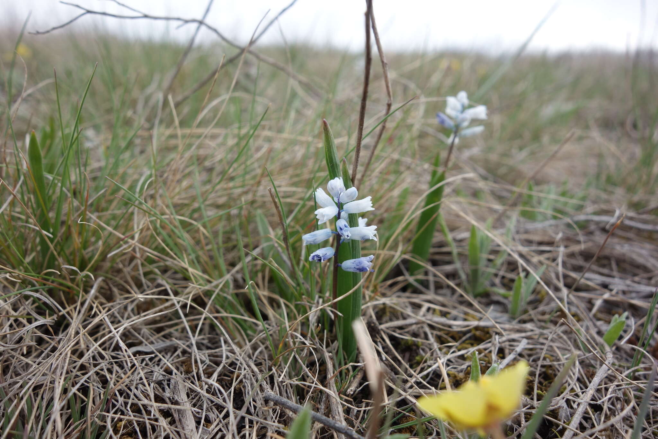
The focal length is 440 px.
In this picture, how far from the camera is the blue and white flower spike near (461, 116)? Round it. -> 0.28m
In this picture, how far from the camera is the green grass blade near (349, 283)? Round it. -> 0.21m
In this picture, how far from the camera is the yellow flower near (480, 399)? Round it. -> 0.12m
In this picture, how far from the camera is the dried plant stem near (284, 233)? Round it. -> 0.21m
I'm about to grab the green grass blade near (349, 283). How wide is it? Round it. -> 0.01m
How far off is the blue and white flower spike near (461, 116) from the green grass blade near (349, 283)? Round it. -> 0.14m
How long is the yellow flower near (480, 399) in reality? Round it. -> 0.03m
